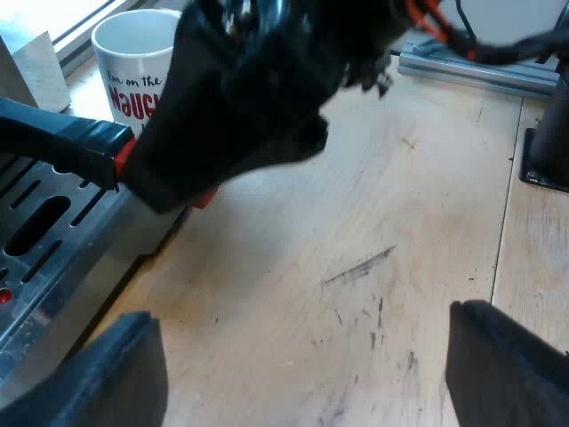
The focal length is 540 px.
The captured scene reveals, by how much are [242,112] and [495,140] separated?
0.40 meters

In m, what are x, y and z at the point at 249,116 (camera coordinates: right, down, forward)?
(-0.014, -0.036, 0.178)

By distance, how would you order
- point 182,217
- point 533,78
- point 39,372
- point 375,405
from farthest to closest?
point 533,78 > point 182,217 > point 375,405 > point 39,372

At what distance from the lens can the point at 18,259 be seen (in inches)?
13.15

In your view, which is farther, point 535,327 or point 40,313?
point 535,327

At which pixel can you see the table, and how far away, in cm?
(356, 222), 43.9 cm

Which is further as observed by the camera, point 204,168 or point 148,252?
point 148,252

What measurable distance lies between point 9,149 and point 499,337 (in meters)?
0.26

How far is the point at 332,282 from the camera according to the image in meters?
0.40

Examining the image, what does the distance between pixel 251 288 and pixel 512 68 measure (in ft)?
1.22

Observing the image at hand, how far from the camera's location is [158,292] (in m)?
0.39

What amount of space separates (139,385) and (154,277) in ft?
0.99

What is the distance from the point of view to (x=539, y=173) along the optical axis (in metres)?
0.48

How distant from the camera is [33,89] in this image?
481 mm

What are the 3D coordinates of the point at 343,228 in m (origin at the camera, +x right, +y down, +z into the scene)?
(0.042, 0.001, 0.434)

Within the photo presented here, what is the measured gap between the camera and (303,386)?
1.120ft

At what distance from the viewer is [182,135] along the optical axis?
0.19 meters

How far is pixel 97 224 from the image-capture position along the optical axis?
35.5 centimetres
